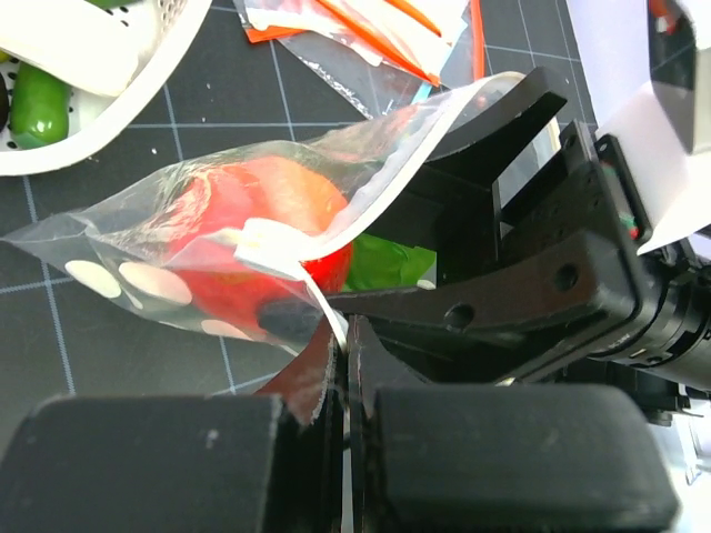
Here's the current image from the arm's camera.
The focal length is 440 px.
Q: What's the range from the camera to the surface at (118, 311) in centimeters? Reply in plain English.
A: It's roughly 31 centimeters from the lens.
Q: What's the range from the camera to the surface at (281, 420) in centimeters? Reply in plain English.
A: It's roughly 4 centimeters from the lens.
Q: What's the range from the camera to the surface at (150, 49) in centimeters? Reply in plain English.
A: It's roughly 33 centimeters from the lens.
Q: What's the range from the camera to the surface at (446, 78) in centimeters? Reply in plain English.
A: It's roughly 52 centimeters from the lens.
